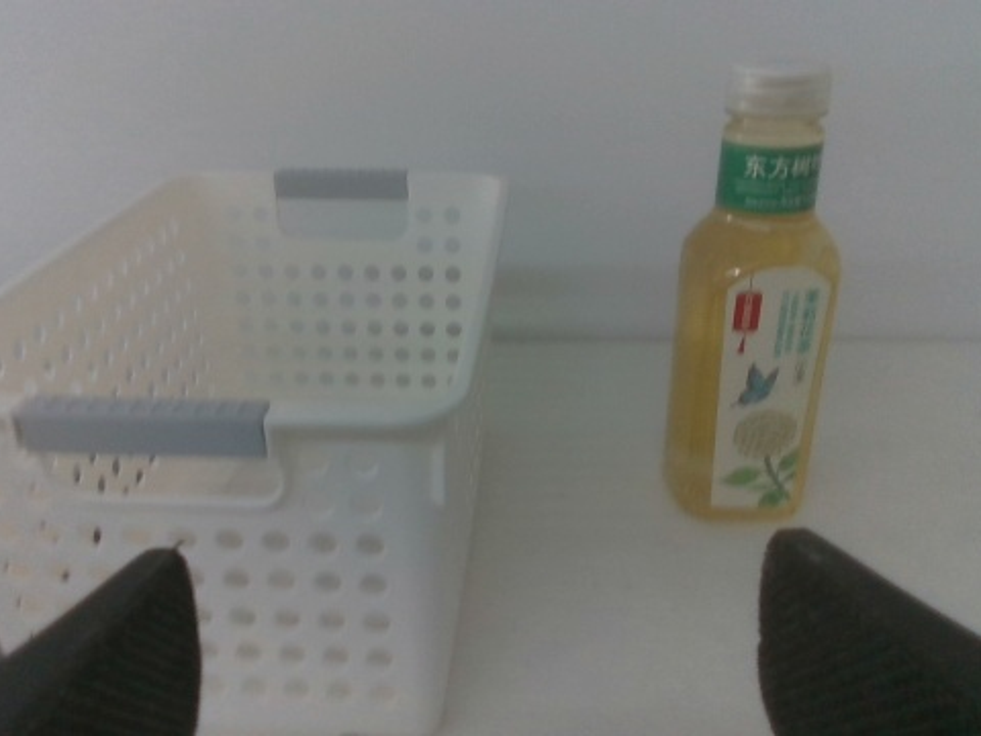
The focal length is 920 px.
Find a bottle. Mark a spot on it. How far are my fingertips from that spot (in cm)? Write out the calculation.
Where the fingertips would meet: pixel (488, 595), depth ≈ 11.9 cm
Bottle: pixel (761, 256), depth ≈ 37.0 cm
Ahead = object depth − fingertip depth = 37.0 − 11.9 = 25.1 cm
Right of the fingertips ≈ 11.7 cm
Down from the fingertips ≈ -7.5 cm
Total distance = √(ahead² + right² + down²) = √(25.1² + 11.7² + (-7.5)²) = 28.7 cm
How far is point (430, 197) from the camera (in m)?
0.493
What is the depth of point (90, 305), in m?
0.409
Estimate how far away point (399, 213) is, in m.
0.501
